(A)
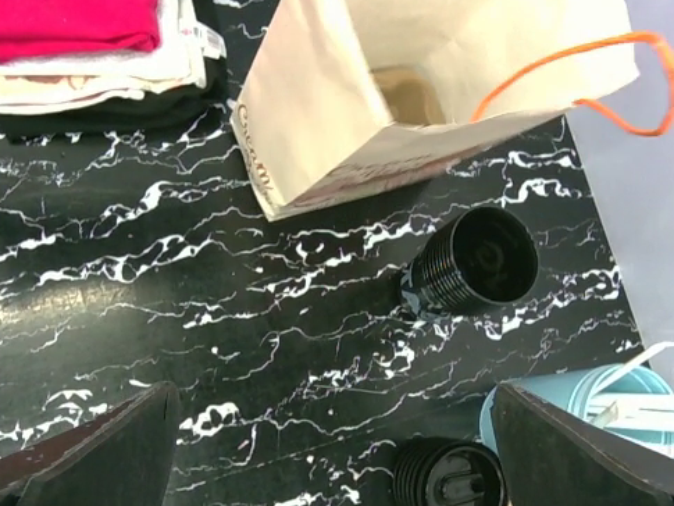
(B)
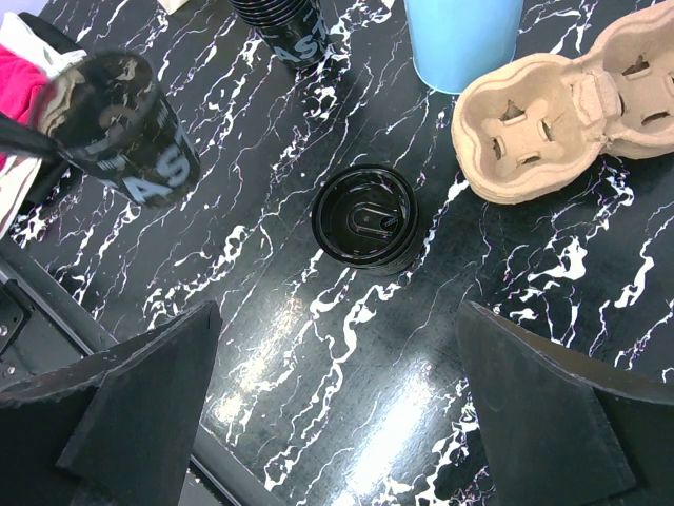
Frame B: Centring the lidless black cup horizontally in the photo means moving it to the right.
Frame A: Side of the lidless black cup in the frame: right.
